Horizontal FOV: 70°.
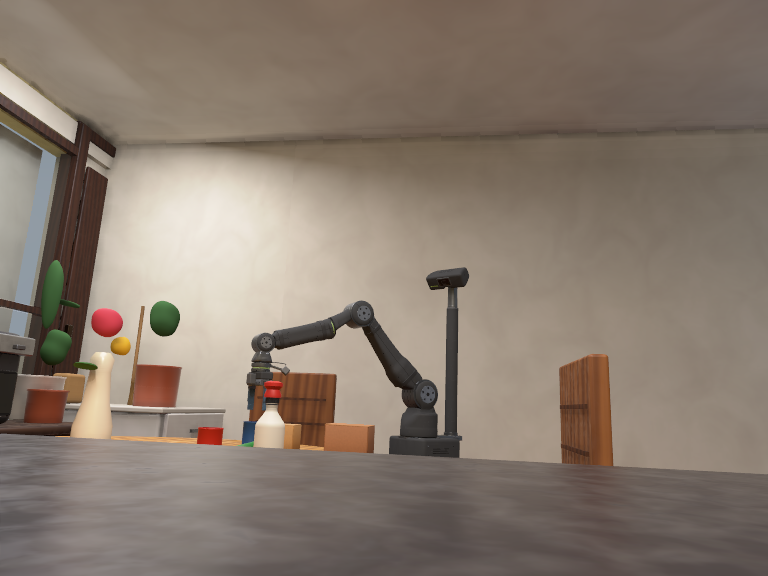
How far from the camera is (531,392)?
3693 mm

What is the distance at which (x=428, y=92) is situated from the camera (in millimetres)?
3609

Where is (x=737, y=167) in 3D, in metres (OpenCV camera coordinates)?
(2.479, -0.845, 3.841)

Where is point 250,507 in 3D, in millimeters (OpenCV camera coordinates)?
(-81, 133, 331)

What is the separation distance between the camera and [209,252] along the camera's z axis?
4.224 meters

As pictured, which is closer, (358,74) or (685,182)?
(358,74)

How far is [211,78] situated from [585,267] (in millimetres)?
2818

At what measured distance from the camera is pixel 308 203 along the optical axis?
165.57 inches

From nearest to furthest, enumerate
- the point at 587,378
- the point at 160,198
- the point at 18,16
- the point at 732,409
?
the point at 587,378 < the point at 18,16 < the point at 732,409 < the point at 160,198

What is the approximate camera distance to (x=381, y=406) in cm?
380.1

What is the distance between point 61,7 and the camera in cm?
295.8

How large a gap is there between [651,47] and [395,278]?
83.43 inches

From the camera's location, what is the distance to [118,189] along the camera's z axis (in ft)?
14.600

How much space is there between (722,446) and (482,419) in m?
1.503

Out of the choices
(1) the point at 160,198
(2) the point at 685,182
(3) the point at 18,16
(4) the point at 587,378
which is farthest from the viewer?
(1) the point at 160,198

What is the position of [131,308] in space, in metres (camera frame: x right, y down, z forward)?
(-1.940, 0.157, 4.207)

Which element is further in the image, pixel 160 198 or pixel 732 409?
pixel 160 198

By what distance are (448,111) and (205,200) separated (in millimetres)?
2001

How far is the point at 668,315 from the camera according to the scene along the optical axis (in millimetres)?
3686

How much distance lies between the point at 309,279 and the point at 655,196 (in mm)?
2549

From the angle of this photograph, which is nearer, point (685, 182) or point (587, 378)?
point (587, 378)

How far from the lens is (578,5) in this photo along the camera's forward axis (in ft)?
9.148

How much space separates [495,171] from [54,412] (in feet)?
10.394
